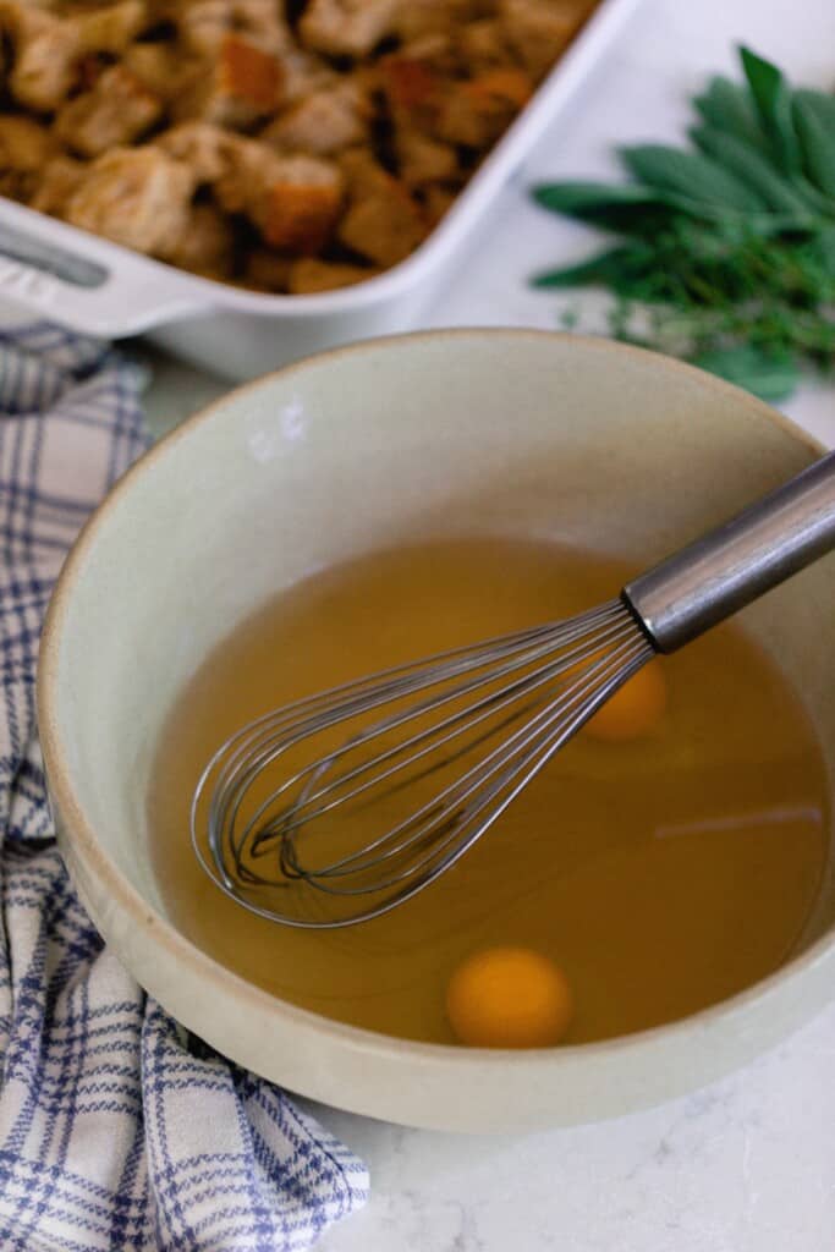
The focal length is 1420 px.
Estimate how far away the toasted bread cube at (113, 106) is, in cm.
86.3
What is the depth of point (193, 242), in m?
0.825
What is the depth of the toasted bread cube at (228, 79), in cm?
87.8
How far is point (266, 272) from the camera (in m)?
0.830
